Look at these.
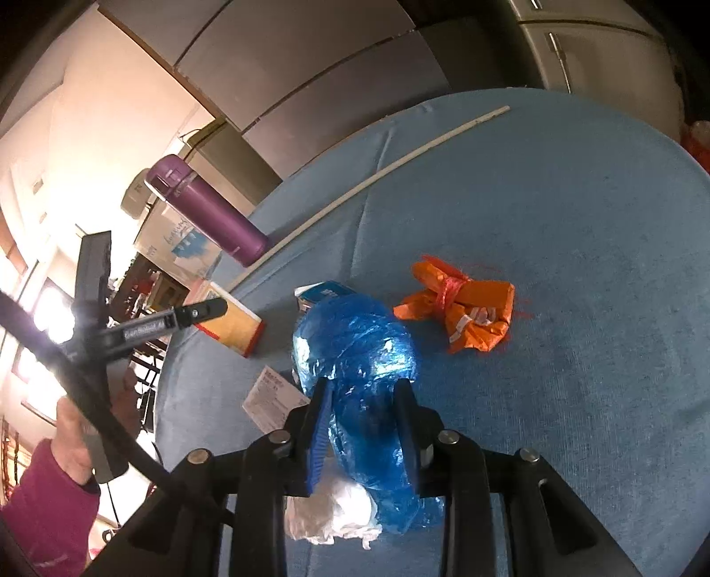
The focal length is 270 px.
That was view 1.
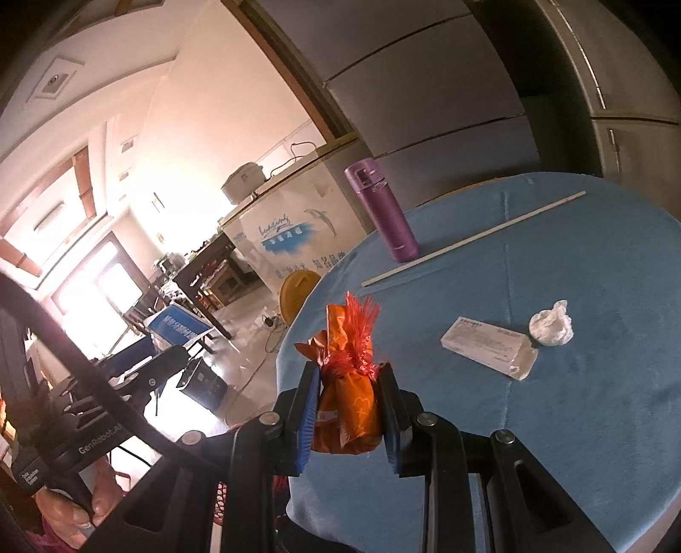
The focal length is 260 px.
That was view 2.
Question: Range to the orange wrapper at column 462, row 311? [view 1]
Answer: From the look of it, the orange wrapper at column 462, row 311 is 6.4 inches from the camera.

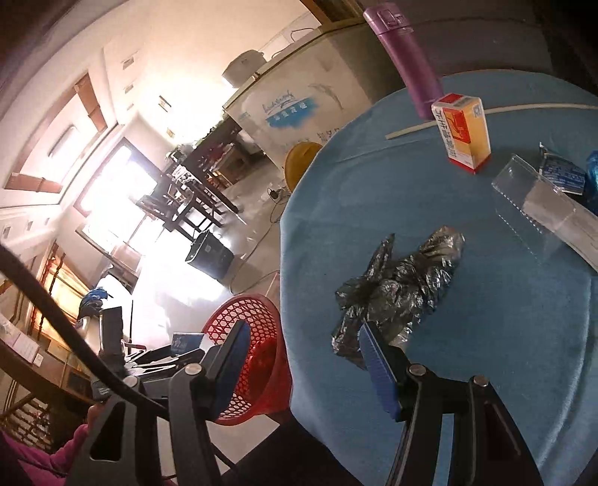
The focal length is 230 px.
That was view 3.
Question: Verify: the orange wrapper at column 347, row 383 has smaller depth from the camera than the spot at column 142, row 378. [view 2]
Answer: Yep.

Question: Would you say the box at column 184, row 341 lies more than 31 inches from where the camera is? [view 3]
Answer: Nope.

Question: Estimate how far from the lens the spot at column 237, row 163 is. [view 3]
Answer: The spot at column 237, row 163 is at a depth of 121.3 inches.

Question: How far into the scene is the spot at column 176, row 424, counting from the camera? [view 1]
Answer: Looking through the camera, the spot at column 176, row 424 is about 12.5 inches away.

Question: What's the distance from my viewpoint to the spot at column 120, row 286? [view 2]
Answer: The spot at column 120, row 286 sits 143.2 inches from the camera.

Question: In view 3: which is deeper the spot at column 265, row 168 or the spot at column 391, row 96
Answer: Between the spot at column 265, row 168 and the spot at column 391, row 96, the more distant from the lens is the spot at column 265, row 168.

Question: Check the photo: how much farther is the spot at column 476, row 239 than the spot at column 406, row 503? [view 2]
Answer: With the spot at column 406, row 503 set to zero depth, the spot at column 476, row 239 sits at 10.5 inches.

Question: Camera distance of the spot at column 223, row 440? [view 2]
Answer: Measured from the camera, the spot at column 223, row 440 is 2.6 inches away.

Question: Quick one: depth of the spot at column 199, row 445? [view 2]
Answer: Along the camera's viewing axis, the spot at column 199, row 445 is 2.4 inches out.

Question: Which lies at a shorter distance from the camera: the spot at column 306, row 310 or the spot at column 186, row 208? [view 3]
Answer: Looking at the spot at column 306, row 310 and the spot at column 186, row 208, what sits nearer the lens is the spot at column 306, row 310.

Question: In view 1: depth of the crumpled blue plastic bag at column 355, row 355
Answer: The crumpled blue plastic bag at column 355, row 355 lies at roughly 4.8 inches from the camera.

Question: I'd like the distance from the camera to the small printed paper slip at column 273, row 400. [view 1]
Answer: The camera is separated from the small printed paper slip at column 273, row 400 by 8.0 inches.

